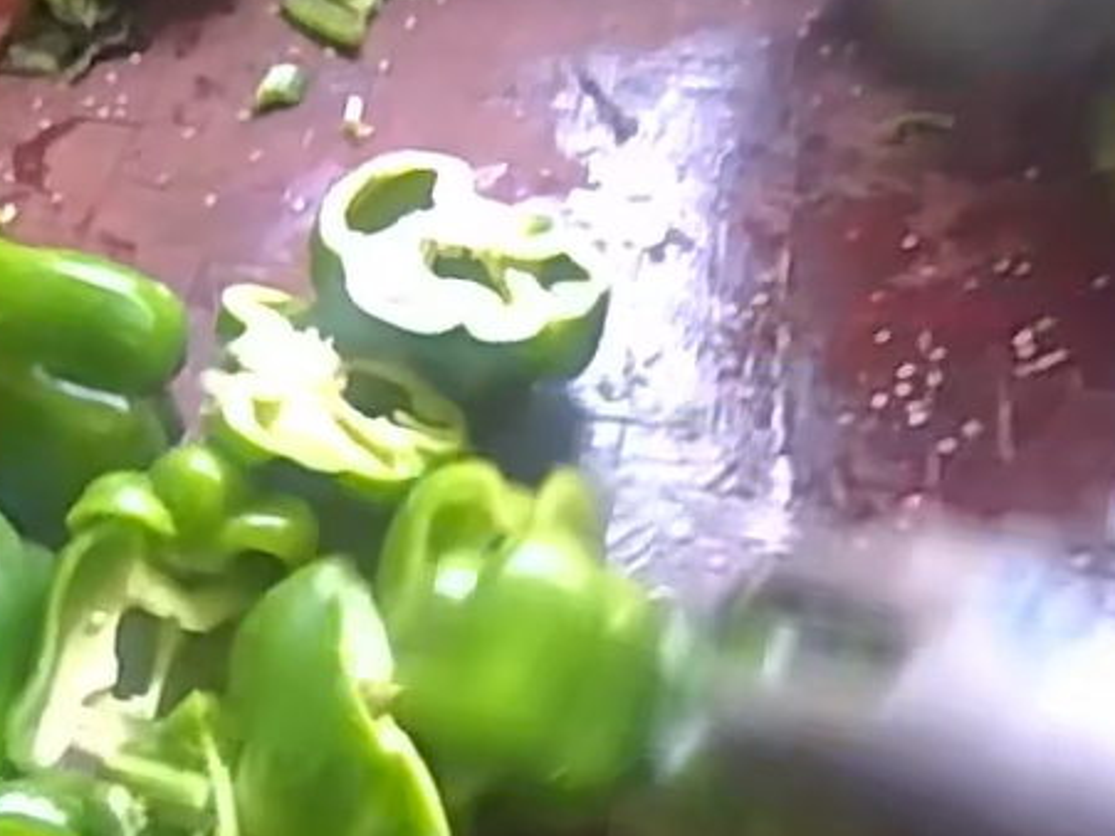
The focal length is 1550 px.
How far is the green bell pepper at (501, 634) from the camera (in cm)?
45.7
